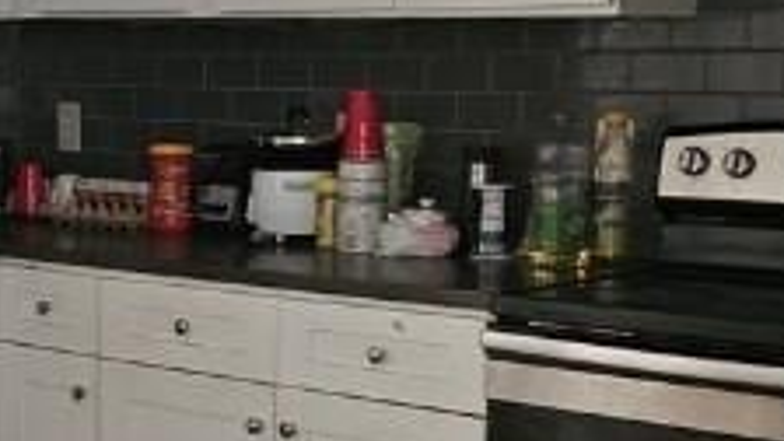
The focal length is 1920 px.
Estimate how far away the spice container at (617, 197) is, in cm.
367.8
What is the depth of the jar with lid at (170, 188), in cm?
428.9
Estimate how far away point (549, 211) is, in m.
3.727
